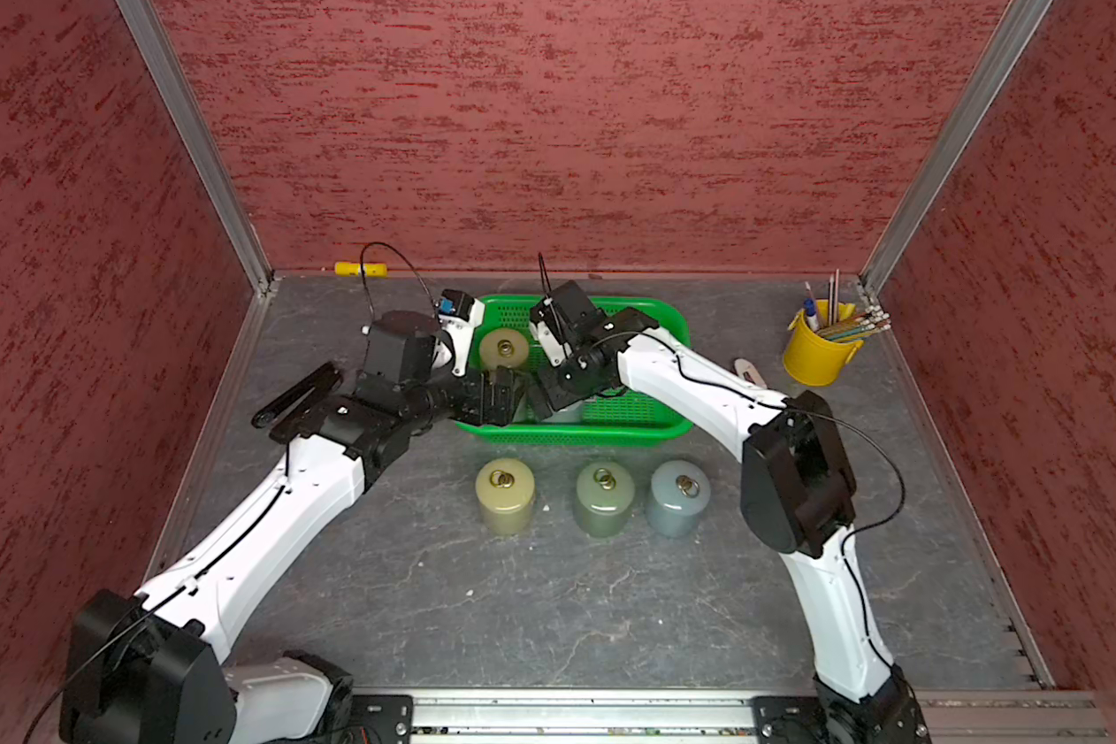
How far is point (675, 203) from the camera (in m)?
1.141
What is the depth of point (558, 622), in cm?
83.8
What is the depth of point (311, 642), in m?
0.817
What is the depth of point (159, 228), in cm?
94.2
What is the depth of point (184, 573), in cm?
44.2
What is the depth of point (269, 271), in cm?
126.4
